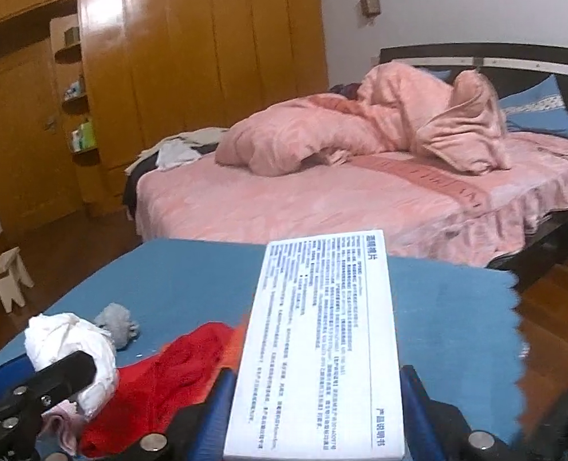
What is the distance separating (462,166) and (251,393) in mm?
1013

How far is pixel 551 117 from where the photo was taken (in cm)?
136.6

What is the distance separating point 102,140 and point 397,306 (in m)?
3.038

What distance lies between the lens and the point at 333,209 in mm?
768

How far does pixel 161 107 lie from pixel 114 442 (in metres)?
3.103

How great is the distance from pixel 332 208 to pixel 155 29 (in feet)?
9.253

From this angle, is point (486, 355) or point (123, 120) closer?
point (486, 355)

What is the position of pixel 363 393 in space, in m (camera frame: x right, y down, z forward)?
(0.024, 0.049, 0.096)

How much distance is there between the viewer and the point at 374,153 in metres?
1.227

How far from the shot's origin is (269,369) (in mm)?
112

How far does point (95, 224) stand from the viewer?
2.728 m

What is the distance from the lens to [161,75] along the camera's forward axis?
2.769m

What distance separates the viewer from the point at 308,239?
6.45 inches

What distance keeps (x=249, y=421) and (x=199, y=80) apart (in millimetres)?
3293

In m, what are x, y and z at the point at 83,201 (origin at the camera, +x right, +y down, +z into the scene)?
(-1.907, -0.337, 2.973)

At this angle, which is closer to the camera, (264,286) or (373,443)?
(373,443)

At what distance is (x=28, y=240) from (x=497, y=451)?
3718 millimetres

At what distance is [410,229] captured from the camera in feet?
2.318

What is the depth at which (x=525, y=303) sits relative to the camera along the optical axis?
102.2 cm

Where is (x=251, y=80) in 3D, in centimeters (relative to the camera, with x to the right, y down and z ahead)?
(-33.2, -145.8, 319.4)

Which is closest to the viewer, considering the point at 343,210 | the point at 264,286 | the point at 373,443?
the point at 373,443

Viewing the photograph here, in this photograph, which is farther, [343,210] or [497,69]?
[497,69]

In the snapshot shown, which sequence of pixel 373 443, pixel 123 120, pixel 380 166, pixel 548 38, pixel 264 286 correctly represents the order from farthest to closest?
pixel 123 120 > pixel 548 38 > pixel 380 166 > pixel 264 286 > pixel 373 443
